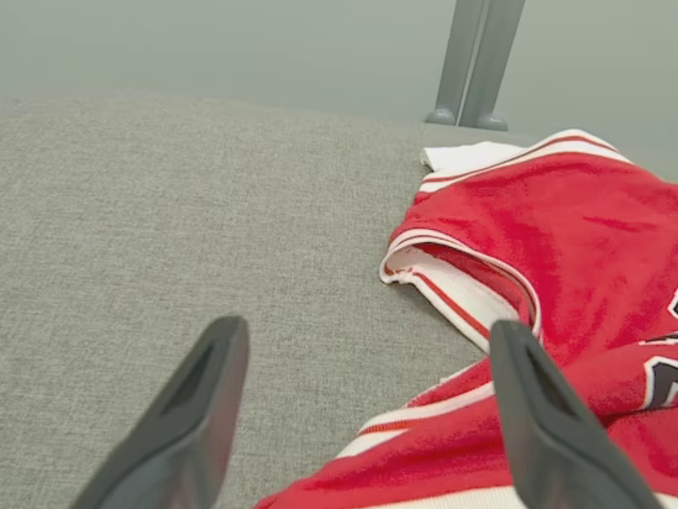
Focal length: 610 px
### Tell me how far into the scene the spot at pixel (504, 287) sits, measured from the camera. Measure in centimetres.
26.4 cm

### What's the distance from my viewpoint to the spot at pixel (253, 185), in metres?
0.339 m

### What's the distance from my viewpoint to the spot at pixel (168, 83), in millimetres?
751 mm

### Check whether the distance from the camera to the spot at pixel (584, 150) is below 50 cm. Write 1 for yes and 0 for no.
1

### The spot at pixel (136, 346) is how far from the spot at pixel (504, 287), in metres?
0.158 m

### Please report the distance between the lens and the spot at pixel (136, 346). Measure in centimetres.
24.0 cm

